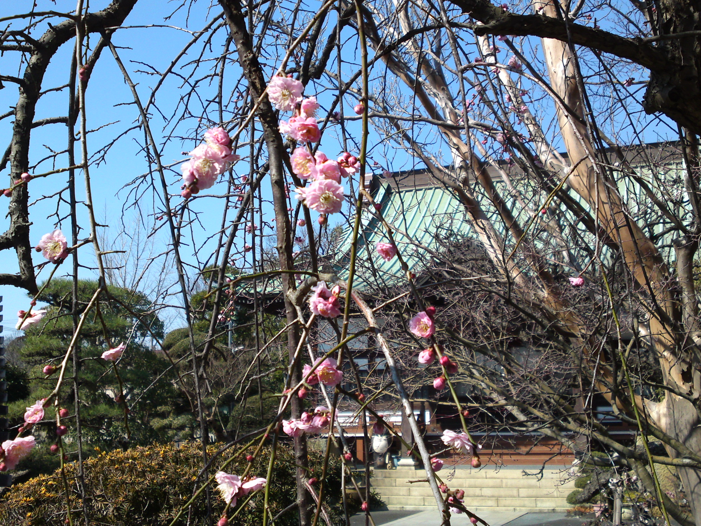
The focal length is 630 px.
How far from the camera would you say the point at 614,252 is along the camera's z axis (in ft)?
7.95

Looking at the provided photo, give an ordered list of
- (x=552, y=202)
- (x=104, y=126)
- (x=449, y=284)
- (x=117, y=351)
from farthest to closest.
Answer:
(x=449, y=284) > (x=552, y=202) > (x=104, y=126) > (x=117, y=351)

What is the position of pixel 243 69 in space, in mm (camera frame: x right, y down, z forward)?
(-197, -356, 1142)

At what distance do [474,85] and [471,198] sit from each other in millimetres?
900

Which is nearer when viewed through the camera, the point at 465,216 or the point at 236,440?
the point at 236,440

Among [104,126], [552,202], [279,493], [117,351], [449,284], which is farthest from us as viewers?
[279,493]

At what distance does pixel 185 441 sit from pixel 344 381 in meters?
2.38

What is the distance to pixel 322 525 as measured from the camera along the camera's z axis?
4.26 metres

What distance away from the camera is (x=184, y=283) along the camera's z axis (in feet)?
3.57

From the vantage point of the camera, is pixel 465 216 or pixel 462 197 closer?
pixel 462 197

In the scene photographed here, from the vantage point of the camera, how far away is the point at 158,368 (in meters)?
9.13

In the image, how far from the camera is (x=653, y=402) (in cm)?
394

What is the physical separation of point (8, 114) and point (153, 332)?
76 cm

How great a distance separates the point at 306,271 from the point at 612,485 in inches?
151

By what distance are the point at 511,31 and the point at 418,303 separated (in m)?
1.11

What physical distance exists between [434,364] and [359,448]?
9203mm

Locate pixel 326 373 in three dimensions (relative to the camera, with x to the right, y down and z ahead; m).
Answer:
(-0.04, 0.20, 1.12)

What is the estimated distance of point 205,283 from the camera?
2.24 meters

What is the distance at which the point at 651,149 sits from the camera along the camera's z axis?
3.76m

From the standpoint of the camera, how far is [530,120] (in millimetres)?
3797

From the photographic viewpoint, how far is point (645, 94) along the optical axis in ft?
6.42

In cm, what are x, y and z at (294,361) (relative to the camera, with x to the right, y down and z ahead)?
(-8, 15, 95)

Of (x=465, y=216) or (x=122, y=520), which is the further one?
(x=465, y=216)
